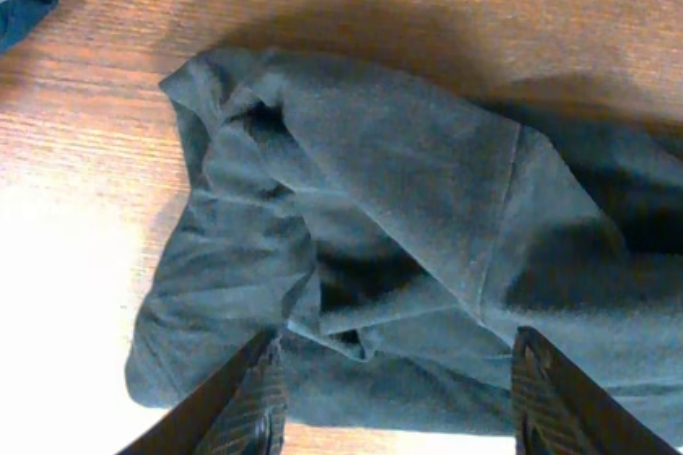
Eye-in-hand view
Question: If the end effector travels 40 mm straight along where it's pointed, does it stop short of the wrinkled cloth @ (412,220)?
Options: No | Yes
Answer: Yes

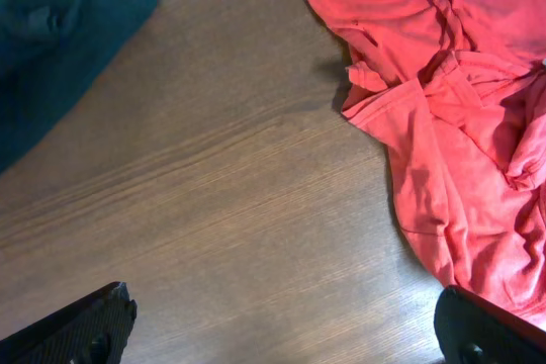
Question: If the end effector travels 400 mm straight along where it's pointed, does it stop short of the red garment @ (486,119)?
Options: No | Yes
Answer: No

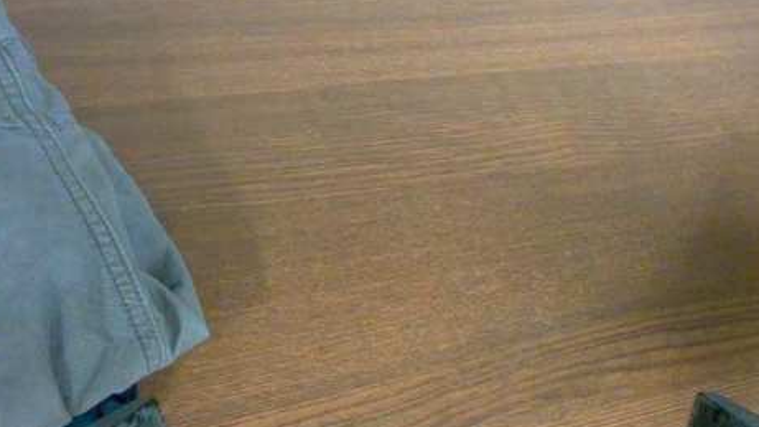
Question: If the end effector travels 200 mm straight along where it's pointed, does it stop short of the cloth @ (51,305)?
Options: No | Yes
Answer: No

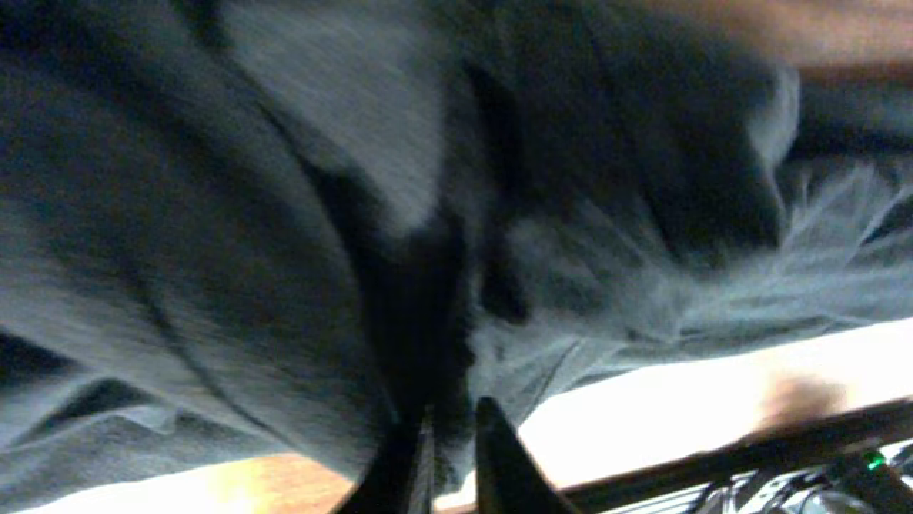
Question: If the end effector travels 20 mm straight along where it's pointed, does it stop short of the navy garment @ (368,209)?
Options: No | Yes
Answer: Yes

